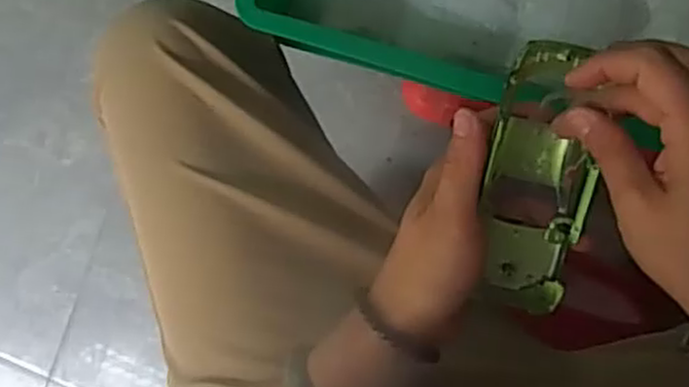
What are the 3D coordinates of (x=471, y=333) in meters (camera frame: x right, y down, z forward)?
(0.080, 0.087, 0.474)

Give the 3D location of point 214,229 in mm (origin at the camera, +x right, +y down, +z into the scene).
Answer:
(-83, 23, 477)

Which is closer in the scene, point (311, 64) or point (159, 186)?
point (159, 186)

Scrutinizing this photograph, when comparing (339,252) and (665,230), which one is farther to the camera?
(339,252)

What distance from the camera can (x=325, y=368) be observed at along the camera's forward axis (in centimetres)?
36.0

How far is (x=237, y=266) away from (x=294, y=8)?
213 mm

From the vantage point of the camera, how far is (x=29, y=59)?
109.6 cm

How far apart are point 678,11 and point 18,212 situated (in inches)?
37.10

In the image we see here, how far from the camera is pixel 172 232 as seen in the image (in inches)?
19.02

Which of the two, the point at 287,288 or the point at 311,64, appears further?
the point at 311,64

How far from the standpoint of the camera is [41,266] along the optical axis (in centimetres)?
109.2

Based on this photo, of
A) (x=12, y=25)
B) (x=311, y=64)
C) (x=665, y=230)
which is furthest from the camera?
(x=12, y=25)

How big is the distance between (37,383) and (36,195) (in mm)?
274

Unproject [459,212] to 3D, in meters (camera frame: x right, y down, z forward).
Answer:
(0.053, 0.008, 0.341)

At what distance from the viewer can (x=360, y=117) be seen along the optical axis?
1011 millimetres

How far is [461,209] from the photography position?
0.342m

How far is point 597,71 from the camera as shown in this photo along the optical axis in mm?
314

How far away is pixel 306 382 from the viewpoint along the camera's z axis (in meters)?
0.366

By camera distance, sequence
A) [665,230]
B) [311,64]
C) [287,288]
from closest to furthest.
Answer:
[665,230]
[287,288]
[311,64]

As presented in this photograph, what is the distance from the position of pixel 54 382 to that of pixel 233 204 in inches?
29.33

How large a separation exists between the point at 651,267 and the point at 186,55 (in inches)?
12.79

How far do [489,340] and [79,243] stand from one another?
0.768 metres

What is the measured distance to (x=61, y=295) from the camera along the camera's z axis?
108.5cm
